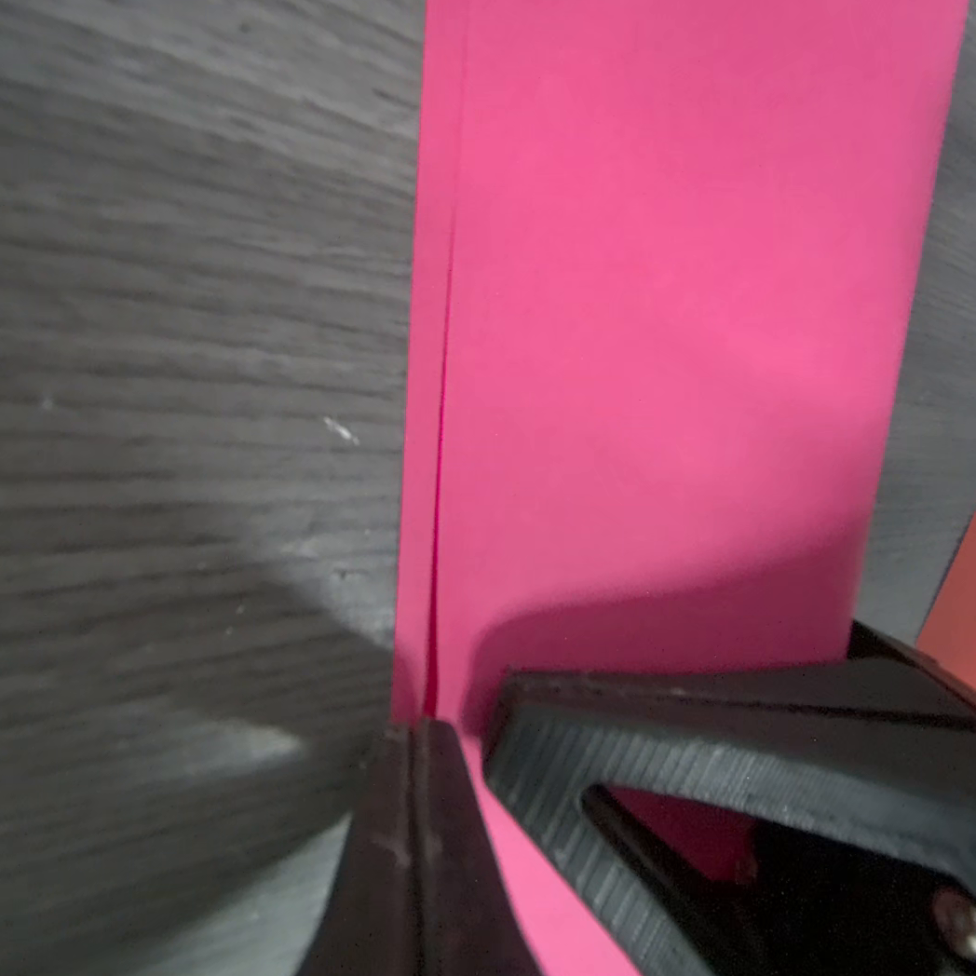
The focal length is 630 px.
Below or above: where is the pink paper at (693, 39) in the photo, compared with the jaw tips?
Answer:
The pink paper at (693, 39) appears above the jaw tips in the photo.
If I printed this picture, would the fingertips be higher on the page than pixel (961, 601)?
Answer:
No.
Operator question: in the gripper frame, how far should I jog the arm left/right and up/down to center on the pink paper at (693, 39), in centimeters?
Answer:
Go 4.2 centimeters to the right and 9.2 centimeters up.
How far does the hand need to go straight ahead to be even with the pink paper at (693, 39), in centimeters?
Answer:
3.9 centimeters in the pointing direction.
